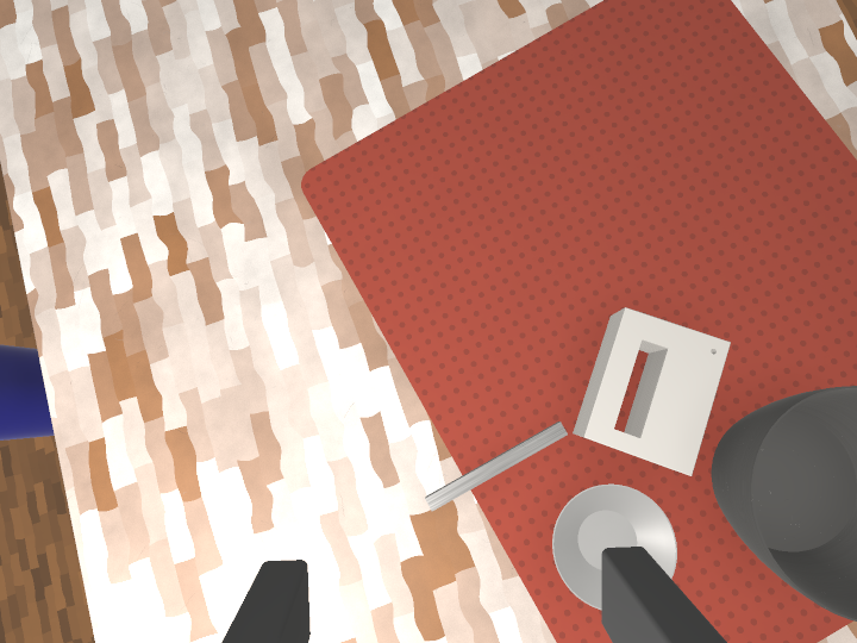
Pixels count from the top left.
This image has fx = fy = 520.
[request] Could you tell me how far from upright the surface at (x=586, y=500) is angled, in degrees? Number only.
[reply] 49
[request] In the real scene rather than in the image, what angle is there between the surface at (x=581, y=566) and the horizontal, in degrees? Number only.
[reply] 40
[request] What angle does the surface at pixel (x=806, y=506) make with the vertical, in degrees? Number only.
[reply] 90
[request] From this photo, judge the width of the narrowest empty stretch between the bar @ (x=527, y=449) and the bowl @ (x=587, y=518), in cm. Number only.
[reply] 4.1
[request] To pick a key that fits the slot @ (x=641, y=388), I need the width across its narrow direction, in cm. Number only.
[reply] 2.0
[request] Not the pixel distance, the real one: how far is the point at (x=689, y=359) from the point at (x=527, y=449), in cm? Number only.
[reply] 13.9
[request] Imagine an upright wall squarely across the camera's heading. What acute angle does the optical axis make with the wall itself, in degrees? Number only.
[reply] 9
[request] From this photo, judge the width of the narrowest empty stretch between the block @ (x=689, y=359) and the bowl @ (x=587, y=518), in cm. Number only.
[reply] 2.3
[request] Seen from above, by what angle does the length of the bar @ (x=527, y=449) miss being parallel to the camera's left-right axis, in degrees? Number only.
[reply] 29
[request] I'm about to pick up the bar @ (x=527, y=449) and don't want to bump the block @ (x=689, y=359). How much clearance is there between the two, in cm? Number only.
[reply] 0.5
